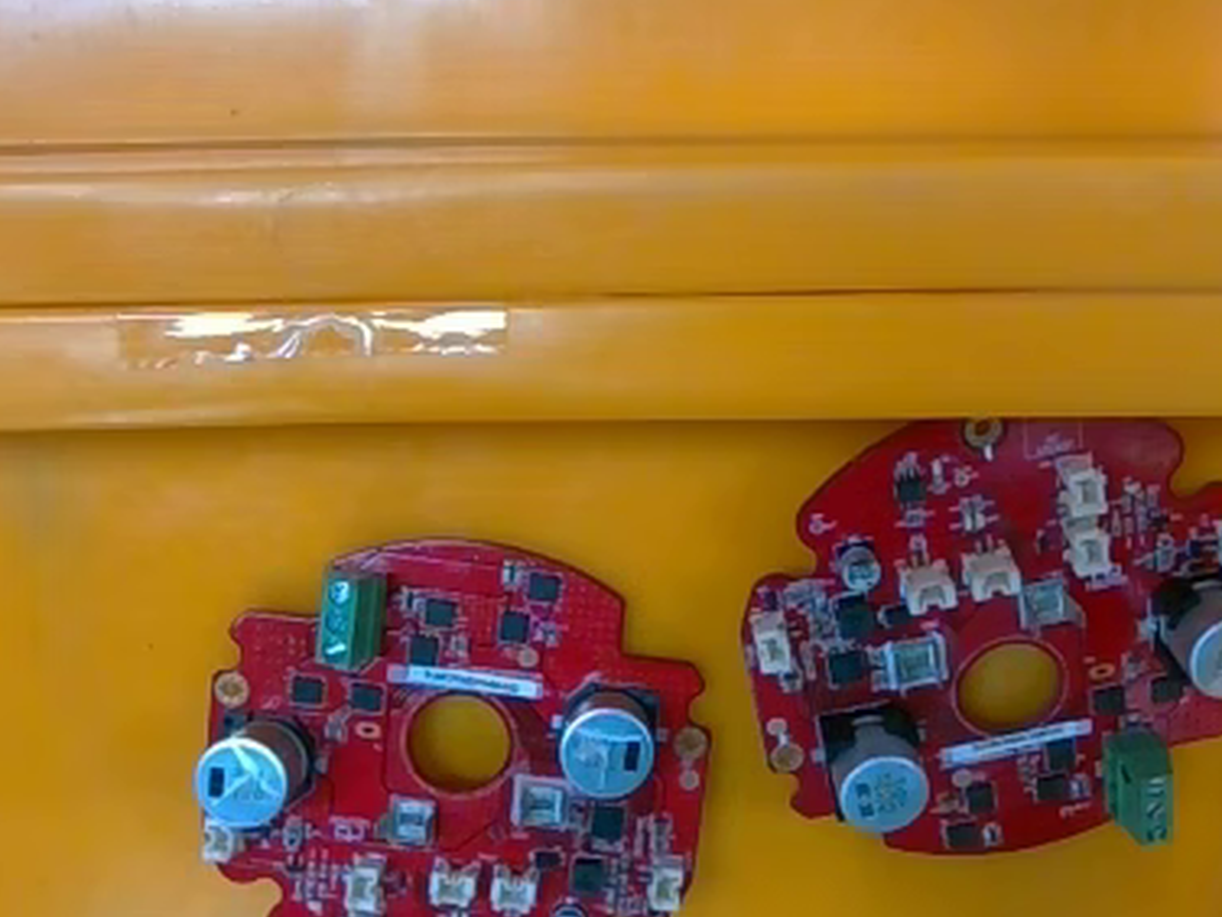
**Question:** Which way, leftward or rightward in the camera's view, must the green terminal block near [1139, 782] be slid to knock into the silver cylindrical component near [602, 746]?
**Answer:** leftward

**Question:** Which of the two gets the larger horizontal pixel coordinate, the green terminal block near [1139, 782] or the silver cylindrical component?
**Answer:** the green terminal block

